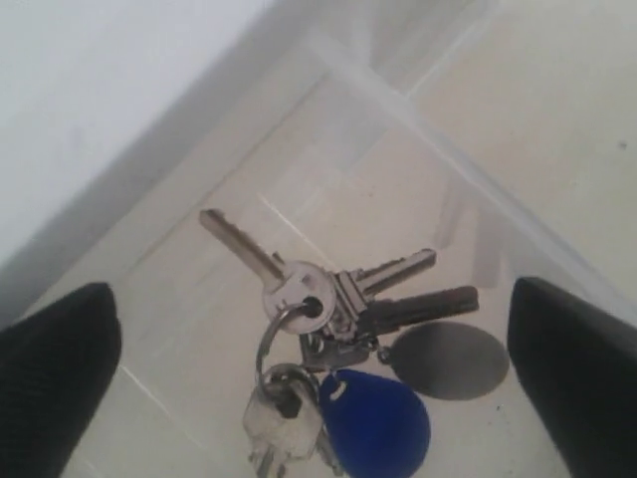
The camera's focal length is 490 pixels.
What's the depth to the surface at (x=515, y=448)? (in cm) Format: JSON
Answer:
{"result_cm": 28.7}
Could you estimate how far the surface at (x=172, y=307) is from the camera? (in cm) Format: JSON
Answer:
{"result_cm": 31.5}
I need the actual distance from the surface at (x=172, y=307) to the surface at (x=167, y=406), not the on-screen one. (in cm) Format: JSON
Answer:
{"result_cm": 6.0}
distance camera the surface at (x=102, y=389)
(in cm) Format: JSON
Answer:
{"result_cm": 11.3}
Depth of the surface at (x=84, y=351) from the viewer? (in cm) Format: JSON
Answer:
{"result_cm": 10.7}
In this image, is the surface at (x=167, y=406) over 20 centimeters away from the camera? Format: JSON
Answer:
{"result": true}
